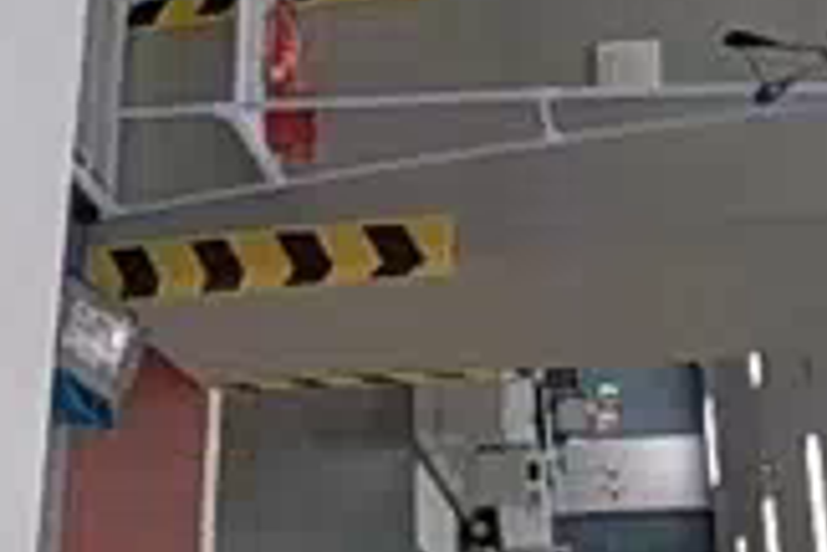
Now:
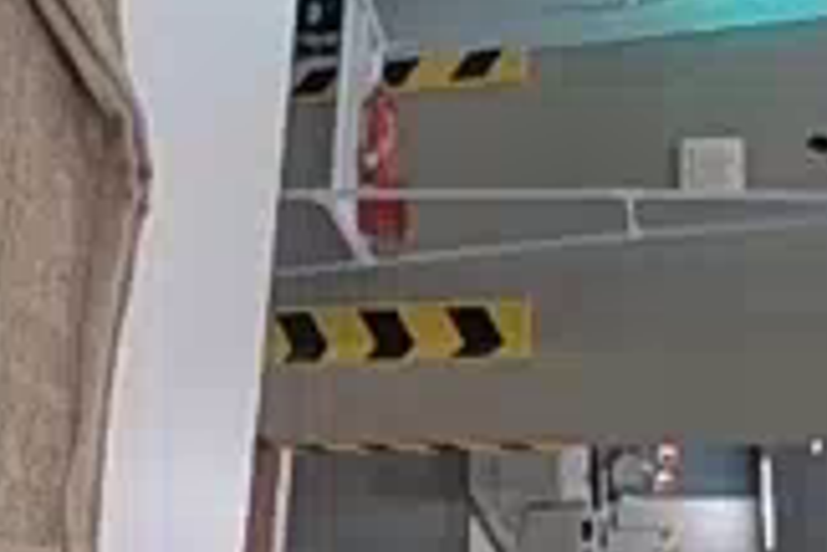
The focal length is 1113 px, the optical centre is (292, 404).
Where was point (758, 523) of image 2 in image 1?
[702, 460]
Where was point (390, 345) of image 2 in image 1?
[308, 268]
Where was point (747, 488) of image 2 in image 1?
[691, 426]
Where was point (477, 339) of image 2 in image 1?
[396, 258]
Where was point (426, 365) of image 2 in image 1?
[345, 287]
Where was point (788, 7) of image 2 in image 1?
out of view
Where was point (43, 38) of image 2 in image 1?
out of view
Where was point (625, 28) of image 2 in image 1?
out of view
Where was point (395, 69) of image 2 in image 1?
out of view
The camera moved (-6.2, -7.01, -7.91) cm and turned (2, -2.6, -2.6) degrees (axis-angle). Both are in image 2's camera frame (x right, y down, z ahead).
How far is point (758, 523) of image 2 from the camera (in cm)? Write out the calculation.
Match in image 1: (702, 460)
Lens distortion: small
Without the rotation = (702, 460) rotated by (-2, 2.6, 2.6) degrees = (758, 521)
Parallax in y = 521 - 523 = -2 px, too small to triangulate
Estimated depth ≈ 1340.2 cm
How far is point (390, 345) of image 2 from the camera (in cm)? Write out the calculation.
Match in image 1: (308, 268)
Lens distortion: small
Without the rotation = (308, 268) rotated by (-2, 2.6, 2.6) degrees = (364, 309)
Parallax in y = 309 - 345 = -36 px
Pixels from centre = 309 - 404 = -95 px
Depth = (focal length × move down - pixels from centre × move ahead) / parallax = (1113 × (-7.01) - (-95) × (-7.91)) / (-36) = (-7802.13 - 751.45) / (-36) = -8553.58 / (-36) = 237.6 cm
